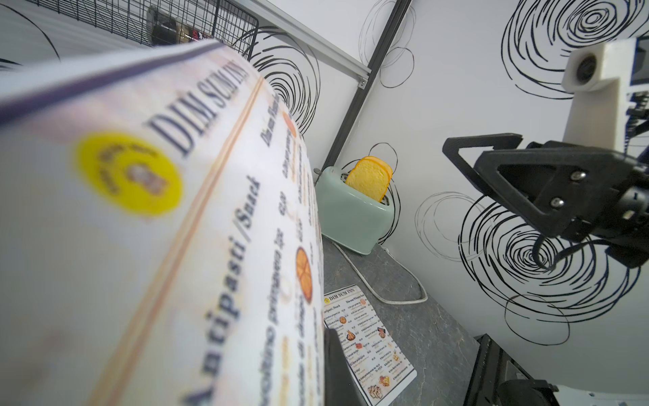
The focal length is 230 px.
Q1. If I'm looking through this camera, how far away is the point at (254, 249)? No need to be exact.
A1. 61 millimeters

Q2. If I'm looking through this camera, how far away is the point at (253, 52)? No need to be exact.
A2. 542 millimeters

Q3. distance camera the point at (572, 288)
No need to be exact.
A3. 523 millimeters

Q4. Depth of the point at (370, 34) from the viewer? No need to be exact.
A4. 726 millimeters

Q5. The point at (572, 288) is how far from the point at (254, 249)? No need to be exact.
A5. 773 millimeters

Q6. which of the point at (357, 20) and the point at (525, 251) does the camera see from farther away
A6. The point at (357, 20)

